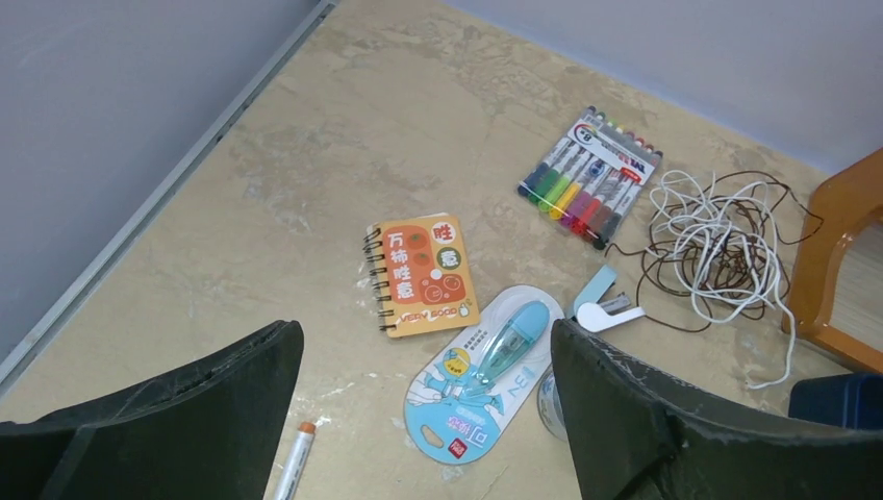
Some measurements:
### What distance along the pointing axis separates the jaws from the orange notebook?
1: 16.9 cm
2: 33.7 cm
1: 16.9 cm

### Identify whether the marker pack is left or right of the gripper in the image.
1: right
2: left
1: right

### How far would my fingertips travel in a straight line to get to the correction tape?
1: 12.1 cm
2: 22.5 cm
2: 22.5 cm

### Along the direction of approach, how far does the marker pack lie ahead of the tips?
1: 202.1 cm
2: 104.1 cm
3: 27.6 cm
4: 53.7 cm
3: 27.6 cm

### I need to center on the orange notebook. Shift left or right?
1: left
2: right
1: left

